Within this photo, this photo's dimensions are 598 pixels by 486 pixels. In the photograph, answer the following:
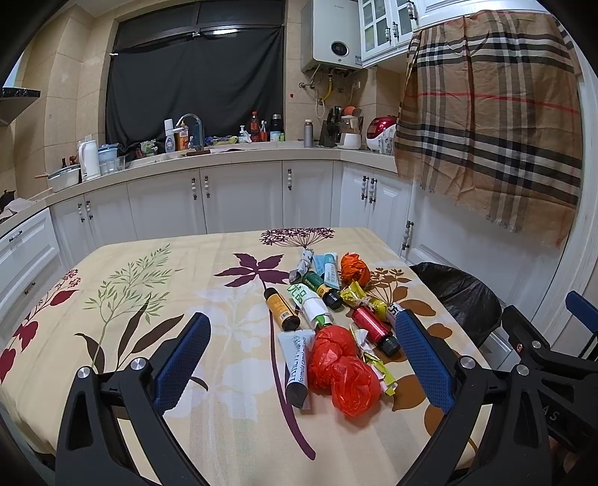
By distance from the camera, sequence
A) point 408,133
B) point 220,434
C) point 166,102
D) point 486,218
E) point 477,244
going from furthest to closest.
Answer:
1. point 166,102
2. point 408,133
3. point 477,244
4. point 486,218
5. point 220,434

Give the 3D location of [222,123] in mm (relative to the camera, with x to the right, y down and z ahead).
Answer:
(-599, -957, 1454)

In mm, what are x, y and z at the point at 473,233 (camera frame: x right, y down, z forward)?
(491, -51, 523)

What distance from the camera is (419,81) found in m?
0.517

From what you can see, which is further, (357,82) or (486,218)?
(357,82)

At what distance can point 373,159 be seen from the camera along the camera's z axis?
0.918 meters

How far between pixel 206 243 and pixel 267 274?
0.634ft

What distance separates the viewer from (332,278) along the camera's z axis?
0.324 m

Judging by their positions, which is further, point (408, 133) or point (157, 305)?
point (408, 133)

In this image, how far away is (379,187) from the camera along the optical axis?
0.950m

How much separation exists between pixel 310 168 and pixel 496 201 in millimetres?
977

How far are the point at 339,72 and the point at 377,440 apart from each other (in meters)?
1.968

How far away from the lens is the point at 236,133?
1516 millimetres

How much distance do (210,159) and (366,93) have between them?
1.197 m

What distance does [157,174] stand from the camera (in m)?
0.955

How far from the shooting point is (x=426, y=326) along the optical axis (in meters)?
0.257

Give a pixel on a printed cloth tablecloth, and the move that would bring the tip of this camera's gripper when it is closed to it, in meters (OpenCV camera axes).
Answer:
[157,299], offset (-0.224, 0.041, 0.167)

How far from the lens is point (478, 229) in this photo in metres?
0.505
